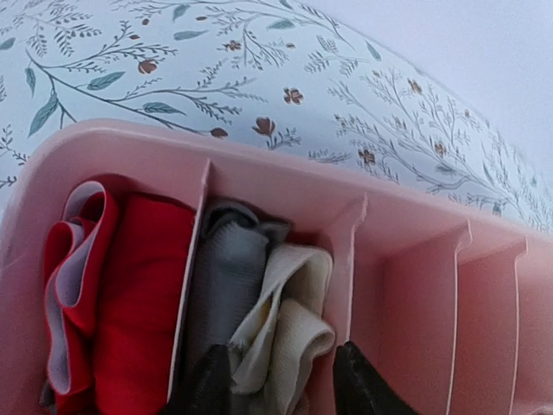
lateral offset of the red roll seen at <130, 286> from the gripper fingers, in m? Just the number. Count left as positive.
0.056
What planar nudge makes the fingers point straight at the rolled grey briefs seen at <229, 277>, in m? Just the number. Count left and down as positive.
0.020, -0.014
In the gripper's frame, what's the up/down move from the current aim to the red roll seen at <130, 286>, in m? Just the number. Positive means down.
-0.018
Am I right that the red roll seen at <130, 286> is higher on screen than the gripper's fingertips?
yes
